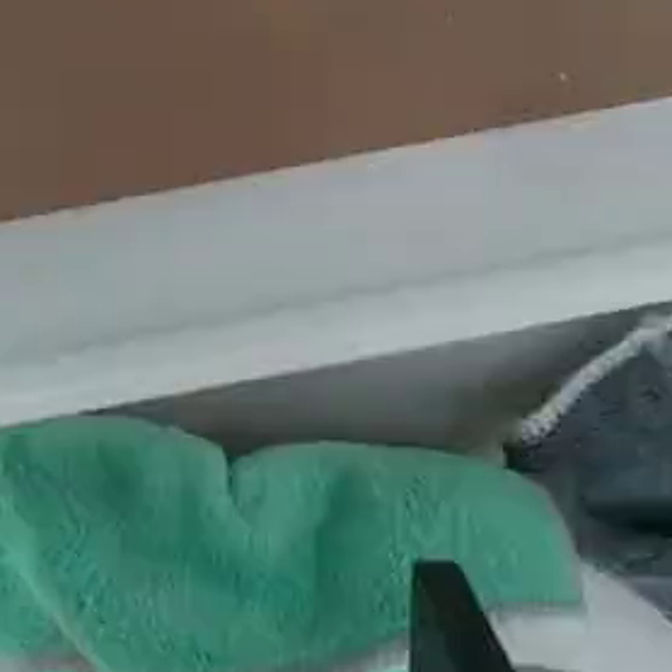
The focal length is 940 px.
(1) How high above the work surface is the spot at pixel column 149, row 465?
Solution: approximately 3.5 cm
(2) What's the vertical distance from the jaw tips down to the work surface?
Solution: approximately 7.8 cm
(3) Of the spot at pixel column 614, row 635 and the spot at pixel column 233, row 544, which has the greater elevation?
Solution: the spot at pixel column 233, row 544
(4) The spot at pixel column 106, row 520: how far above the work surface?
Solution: approximately 4.3 cm
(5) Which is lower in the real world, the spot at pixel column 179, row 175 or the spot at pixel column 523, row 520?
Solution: the spot at pixel column 179, row 175
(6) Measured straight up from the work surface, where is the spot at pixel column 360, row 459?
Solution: approximately 2.6 cm
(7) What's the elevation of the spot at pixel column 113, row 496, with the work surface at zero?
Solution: approximately 4.0 cm
